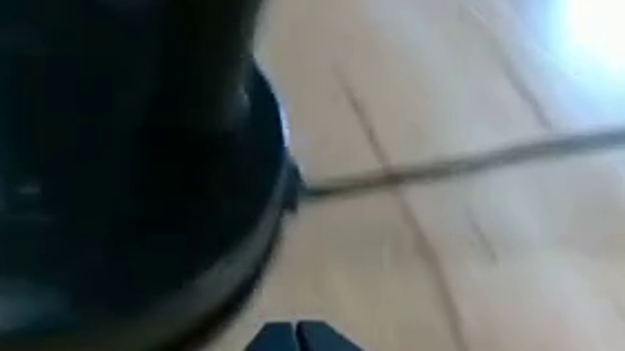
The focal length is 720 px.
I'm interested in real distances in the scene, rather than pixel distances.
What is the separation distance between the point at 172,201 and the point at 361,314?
0.055 m

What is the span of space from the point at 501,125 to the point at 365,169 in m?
0.058

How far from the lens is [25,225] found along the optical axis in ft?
0.490

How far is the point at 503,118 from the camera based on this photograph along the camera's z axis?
0.822 ft

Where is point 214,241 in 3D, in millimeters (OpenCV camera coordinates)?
(-22, 14, 155)

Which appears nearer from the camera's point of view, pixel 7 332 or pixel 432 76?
pixel 7 332

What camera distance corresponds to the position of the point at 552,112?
26.0 centimetres

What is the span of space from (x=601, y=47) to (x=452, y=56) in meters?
0.070

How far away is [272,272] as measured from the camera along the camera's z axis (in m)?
0.181

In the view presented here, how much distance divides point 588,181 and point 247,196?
124 mm

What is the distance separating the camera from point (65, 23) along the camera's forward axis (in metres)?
0.181

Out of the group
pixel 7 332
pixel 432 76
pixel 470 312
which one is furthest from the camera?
pixel 432 76

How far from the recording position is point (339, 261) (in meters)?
0.189

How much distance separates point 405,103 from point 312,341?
6.17 inches

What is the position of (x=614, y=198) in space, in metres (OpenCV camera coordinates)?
(0.093, 0.008, 0.235)

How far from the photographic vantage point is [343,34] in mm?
263

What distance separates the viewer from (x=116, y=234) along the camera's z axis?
15.3 centimetres

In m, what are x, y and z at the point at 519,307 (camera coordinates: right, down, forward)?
(0.053, 0.035, 0.194)

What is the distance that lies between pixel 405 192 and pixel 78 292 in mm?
106

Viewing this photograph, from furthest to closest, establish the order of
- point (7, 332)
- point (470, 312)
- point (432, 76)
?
point (432, 76), point (470, 312), point (7, 332)

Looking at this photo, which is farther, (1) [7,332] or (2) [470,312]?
(2) [470,312]

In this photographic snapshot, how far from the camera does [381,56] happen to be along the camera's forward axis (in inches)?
10.22
